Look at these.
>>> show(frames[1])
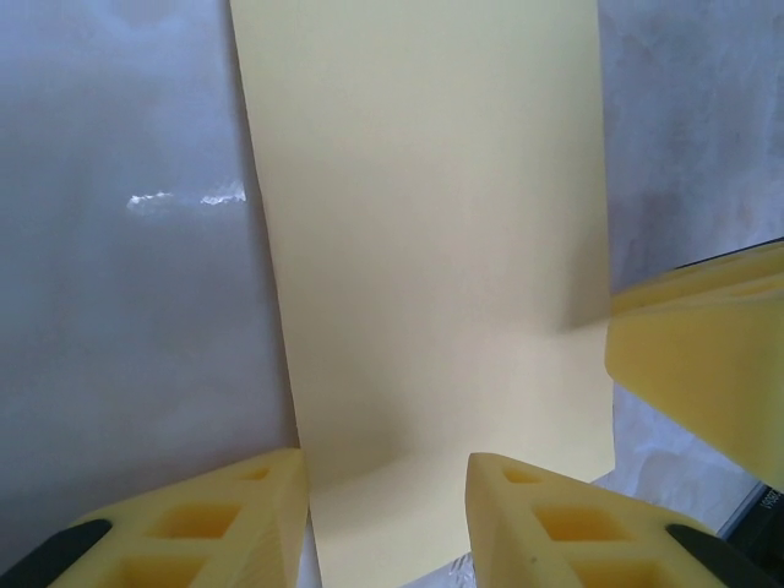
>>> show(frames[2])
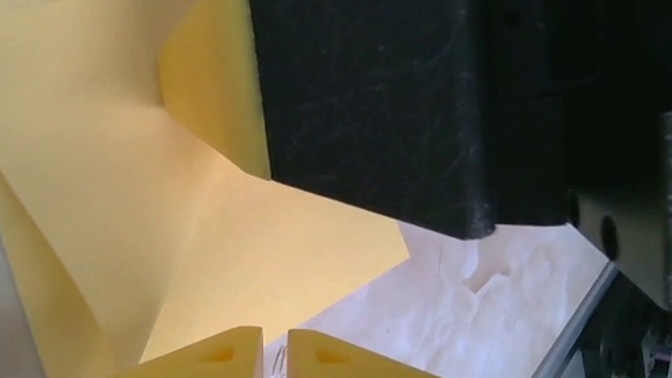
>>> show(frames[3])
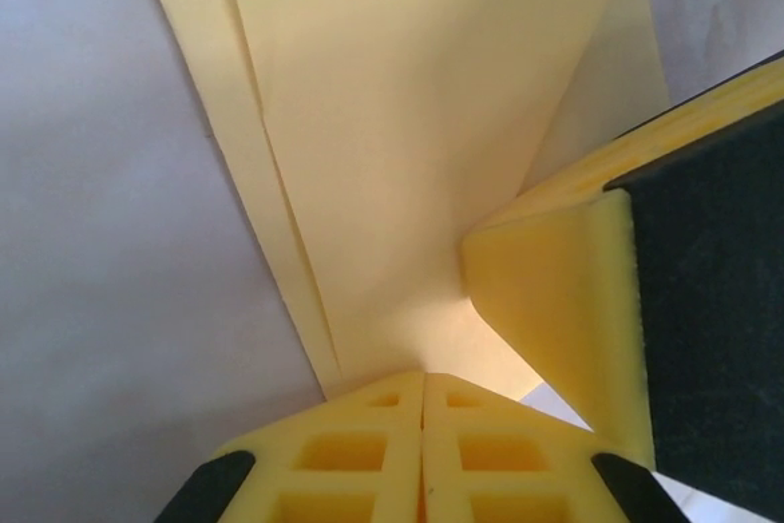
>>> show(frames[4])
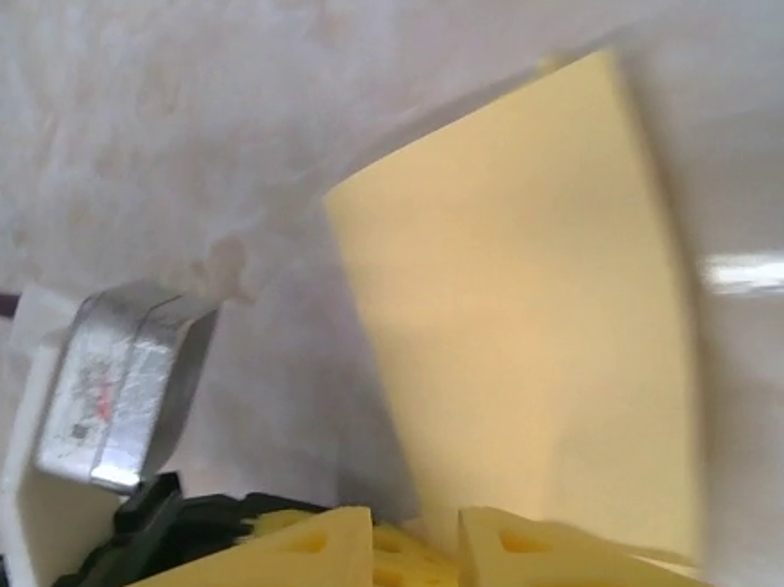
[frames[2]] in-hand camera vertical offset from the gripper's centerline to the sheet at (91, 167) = Up 0.9 inches.
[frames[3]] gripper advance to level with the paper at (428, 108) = 0.7 inches.
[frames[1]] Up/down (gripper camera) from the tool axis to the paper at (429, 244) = Up.
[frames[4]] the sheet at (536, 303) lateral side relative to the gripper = Right.
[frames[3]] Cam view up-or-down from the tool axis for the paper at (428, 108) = Up.
